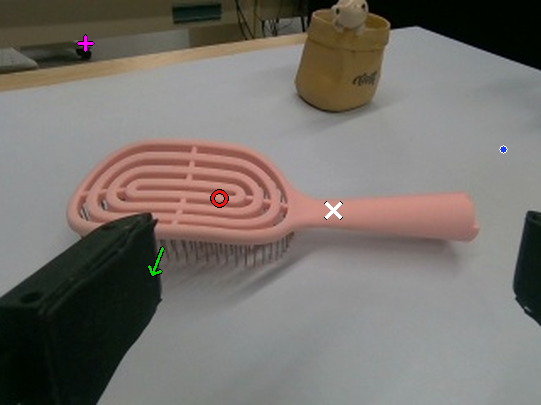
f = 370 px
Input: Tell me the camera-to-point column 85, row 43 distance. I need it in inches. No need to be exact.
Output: 77 in
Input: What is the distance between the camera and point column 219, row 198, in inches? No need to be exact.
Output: 8 in
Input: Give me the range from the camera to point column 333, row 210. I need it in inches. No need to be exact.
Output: 8 in
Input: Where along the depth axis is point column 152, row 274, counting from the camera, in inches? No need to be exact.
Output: 3 in
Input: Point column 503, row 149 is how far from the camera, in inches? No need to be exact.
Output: 13 in
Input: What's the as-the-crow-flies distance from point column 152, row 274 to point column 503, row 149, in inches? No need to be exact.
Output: 14 in
